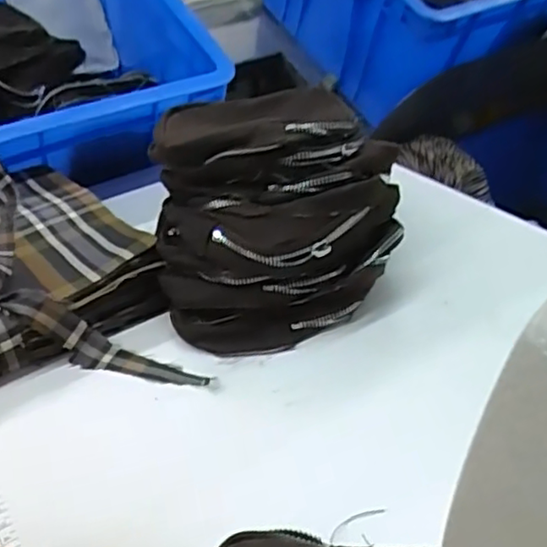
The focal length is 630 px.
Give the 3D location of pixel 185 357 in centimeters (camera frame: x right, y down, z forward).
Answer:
(-5.8, 5.5, 41.1)

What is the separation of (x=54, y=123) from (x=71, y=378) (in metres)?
0.262

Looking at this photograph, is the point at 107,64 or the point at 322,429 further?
the point at 107,64

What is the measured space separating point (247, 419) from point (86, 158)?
35.7 cm

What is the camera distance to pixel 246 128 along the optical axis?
0.424 meters

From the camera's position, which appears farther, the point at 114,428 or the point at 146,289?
the point at 146,289

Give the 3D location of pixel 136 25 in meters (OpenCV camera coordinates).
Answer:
(-0.171, -0.309, 0.794)

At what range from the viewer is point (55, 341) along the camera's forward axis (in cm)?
40.7

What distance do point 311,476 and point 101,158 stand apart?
0.398 m

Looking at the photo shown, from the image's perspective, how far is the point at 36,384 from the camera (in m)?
0.397

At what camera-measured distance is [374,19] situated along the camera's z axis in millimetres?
850

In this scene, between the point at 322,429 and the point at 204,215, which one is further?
the point at 204,215

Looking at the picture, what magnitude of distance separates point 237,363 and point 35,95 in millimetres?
428

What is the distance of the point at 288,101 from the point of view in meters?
0.519

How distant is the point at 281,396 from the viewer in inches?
14.82

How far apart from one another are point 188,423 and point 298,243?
0.424 ft

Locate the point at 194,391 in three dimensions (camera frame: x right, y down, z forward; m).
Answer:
(-0.049, 0.073, 0.384)

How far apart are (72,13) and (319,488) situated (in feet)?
2.343

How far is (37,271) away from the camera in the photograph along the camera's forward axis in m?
0.435

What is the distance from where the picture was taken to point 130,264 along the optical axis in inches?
16.85

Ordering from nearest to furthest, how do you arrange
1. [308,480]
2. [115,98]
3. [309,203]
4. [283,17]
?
[308,480]
[309,203]
[115,98]
[283,17]

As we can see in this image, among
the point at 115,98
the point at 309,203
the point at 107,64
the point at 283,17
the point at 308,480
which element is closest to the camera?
the point at 308,480

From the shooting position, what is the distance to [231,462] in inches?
14.66
